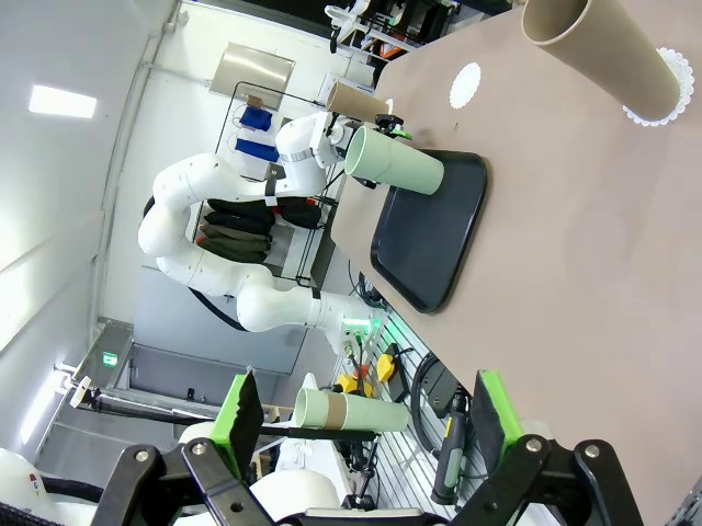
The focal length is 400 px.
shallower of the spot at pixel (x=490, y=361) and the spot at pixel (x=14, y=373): the spot at pixel (x=490, y=361)
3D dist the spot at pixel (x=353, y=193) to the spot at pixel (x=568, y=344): 2.8 feet
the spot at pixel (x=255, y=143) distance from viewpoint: 13.5 feet
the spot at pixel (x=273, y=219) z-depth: 13.9 feet
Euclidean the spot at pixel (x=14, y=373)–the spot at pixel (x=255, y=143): 10.9 feet
